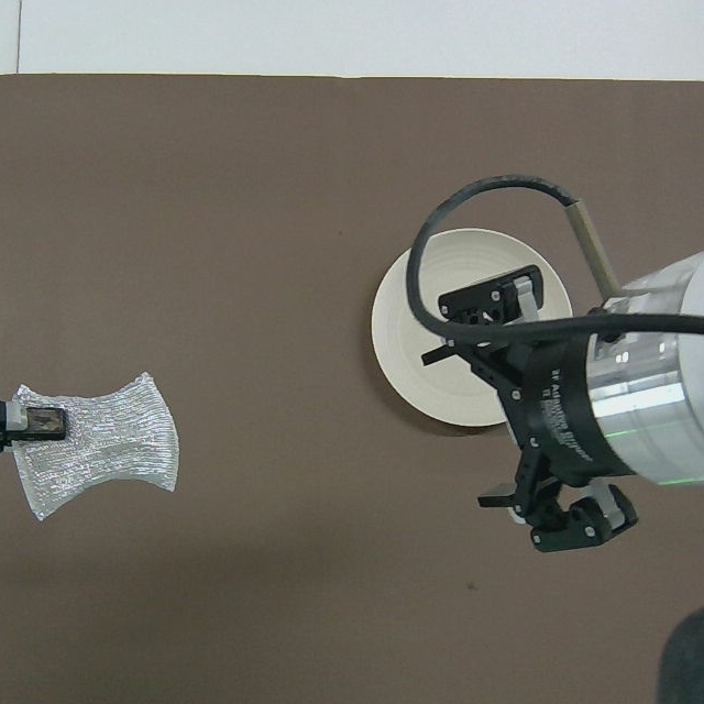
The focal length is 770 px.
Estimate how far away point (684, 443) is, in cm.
24.3
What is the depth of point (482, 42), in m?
0.91
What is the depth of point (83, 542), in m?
0.84
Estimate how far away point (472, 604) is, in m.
0.84
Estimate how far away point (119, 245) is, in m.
0.88
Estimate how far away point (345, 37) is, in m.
0.91
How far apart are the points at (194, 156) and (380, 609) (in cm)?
55.6
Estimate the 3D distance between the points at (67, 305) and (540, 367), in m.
0.69
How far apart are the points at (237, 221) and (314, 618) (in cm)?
45.5
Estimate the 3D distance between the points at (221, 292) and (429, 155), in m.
0.29
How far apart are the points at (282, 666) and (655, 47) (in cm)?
83.0
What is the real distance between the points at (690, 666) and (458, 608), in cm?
66.9
